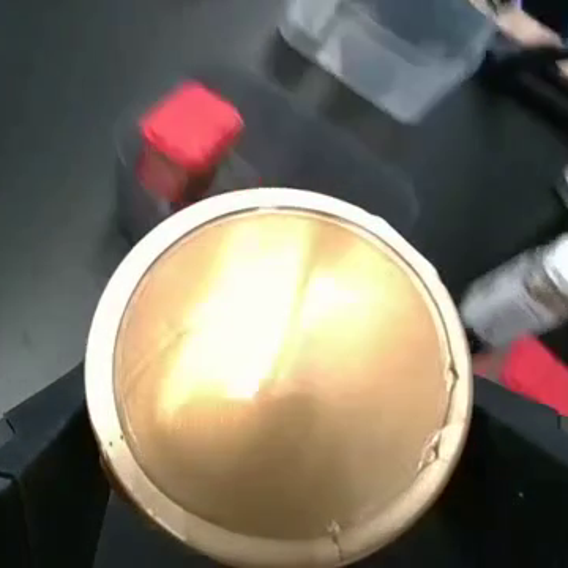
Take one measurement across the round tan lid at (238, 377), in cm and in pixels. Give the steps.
Physical size ≈ 5.7 cm
Opposite edges: (84, 377), (472, 377)
Apparent size = 472 − 84 = 388 px
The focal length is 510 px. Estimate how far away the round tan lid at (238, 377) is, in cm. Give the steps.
Depth = focal length × physical size ÷ apparent size = 510 × 5.7 ÷ 388 = 7.5 cm
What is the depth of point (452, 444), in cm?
7.1
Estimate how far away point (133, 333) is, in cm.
7.9
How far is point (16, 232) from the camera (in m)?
0.365
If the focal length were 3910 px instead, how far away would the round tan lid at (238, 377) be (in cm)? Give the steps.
Depth = focal length × physical size ÷ apparent size = 3910 × 5.7 ÷ 388 = 57.4 cm
